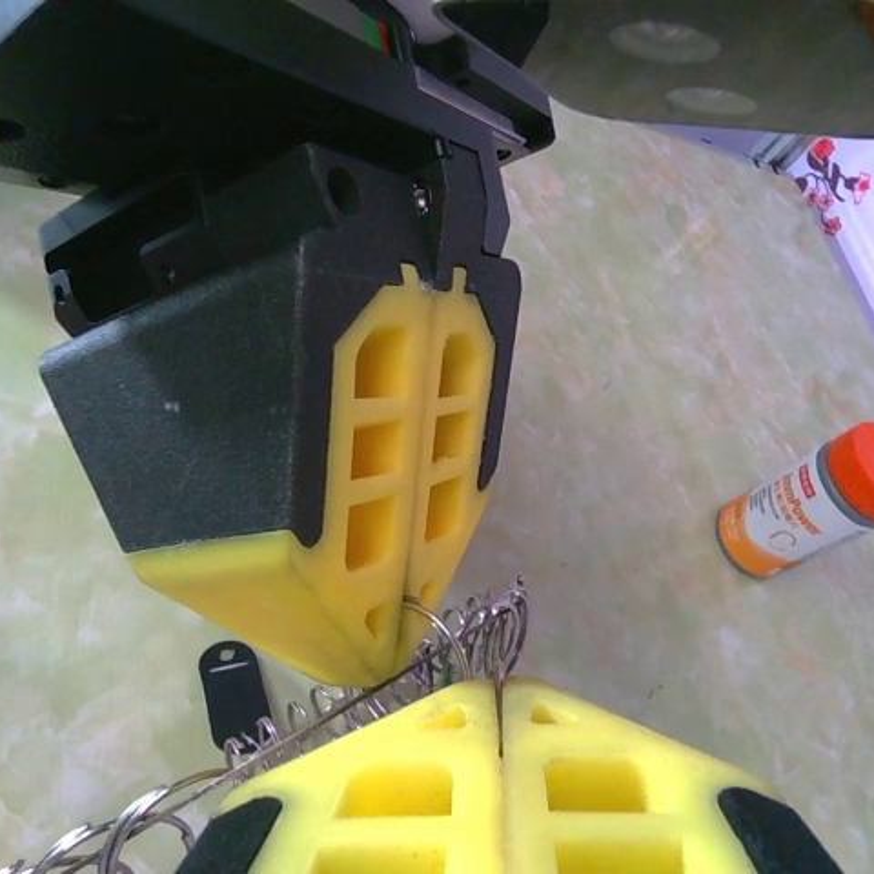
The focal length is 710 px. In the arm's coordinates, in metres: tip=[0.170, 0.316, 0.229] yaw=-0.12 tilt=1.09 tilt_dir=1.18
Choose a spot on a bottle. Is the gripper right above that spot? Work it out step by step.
Bottle: at (818, 501)
Going straight down, the gripper lands at: (227, 842)
Offset right in the picture: about 0.264 m
Offset up in the picture: about 0.159 m
Picture right, in the arm's axes = (cos(yaw), sin(yaw)) = (cos(-0.12), sin(-0.12)) = (0.993, -0.120)
Picture up, in the arm's axes = (-sin(yaw), cos(yaw)) = (0.120, 0.993)
Move = offset right * picture right + offset up * picture up = 0.264 * (0.993, -0.120) + 0.159 * (0.120, 0.993) = (0.281, 0.126) m
Goal = tip + move = (0.170, 0.316) + (0.281, 0.126) = (0.451, 0.442) m
Distance to move = sqrt(0.281^2 + 0.126^2) = 0.308 m
Lined up (within 0.02 m)? 0.308 >= 0.02, so no
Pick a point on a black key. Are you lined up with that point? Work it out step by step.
Black key: at (230, 685)
Going straight down, the gripper lands at: (227, 842)
Offset right in the picture: about -0.009 m
Offset up in the picture: about 0.053 m
Picture right, in the arm's axes = (cos(yaw), sin(yaw)) = (cos(-0.12), sin(-0.12)) = (0.993, -0.120)
Picture up, in the arm's axes = (-sin(yaw), cos(yaw)) = (0.120, 0.993)
Move = offset right * picture right + offset up * picture up = -0.009 * (0.993, -0.120) + 0.053 * (0.120, 0.993) = (-0.003, 0.054) m
Goal = tip + move = (0.170, 0.316) + (-0.003, 0.054) = (0.167, 0.370) m
Distance to move = sqrt((-0.003)^2 + 0.054^2) = 0.054 m
Lined up (within 0.02 m)? 0.054 >= 0.02, so no
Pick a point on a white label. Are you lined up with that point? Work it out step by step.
White label: at (776, 528)
Going straight down, the gripper lands at: (227, 842)
Offset right in the picture: about 0.265 m
Offset up in the picture: about 0.158 m
Picture right, in the arm's axes = (cos(yaw), sin(yaw)) = (cos(-0.12), sin(-0.12)) = (0.993, -0.120)
Picture up, in the arm's axes = (-sin(yaw), cos(yaw)) = (0.120, 0.993)
Move = offset right * picture right + offset up * picture up = 0.265 * (0.993, -0.120) + 0.158 * (0.120, 0.993) = (0.282, 0.125) m
Goal = tip + move = (0.170, 0.316) + (0.282, 0.125) = (0.452, 0.441) m
Distance to move = sqrt(0.282^2 + 0.125^2) = 0.308 m
Lined up (within 0.02 m)? 0.308 >= 0.02, so no
